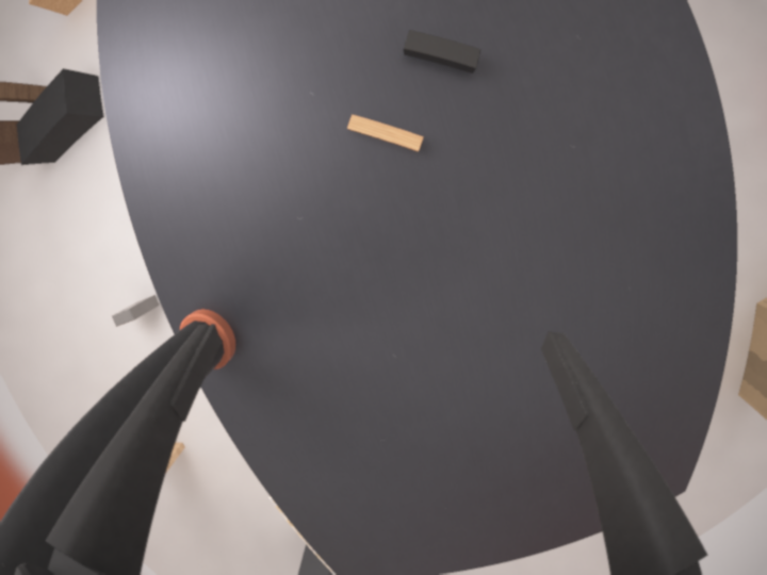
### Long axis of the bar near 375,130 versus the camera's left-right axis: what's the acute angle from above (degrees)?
19°

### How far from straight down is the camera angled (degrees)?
18°

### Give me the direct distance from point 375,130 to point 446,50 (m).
0.125 m

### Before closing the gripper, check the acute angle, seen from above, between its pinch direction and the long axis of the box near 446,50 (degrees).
13°

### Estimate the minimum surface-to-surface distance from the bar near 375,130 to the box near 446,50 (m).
0.092 m

